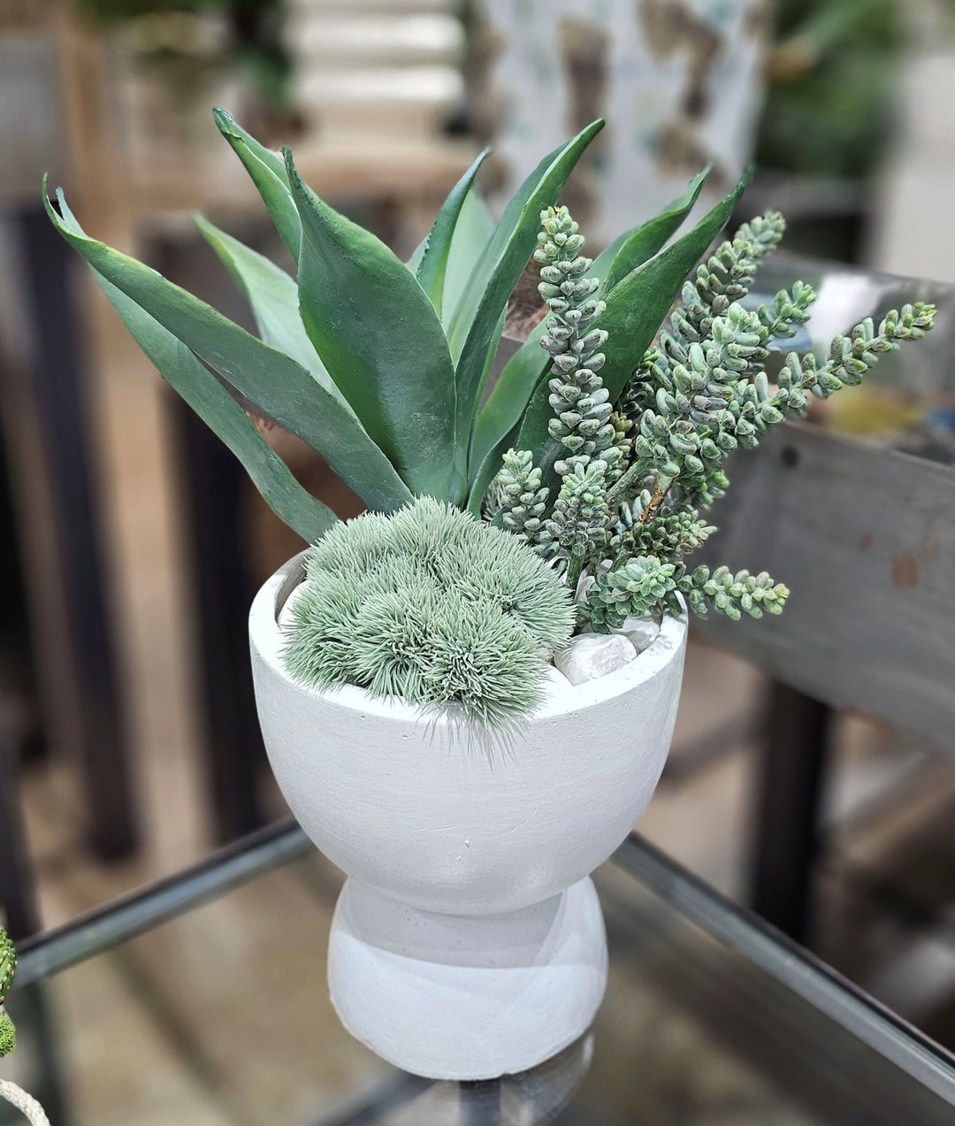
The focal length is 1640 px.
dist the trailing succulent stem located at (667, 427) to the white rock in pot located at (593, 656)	8cm.
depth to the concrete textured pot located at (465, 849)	55cm.
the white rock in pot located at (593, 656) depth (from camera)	56cm.
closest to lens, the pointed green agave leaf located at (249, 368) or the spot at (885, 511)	The pointed green agave leaf located at (249, 368).
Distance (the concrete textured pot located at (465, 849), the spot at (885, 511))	28cm.
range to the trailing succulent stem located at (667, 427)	55cm.
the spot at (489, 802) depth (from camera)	54cm.
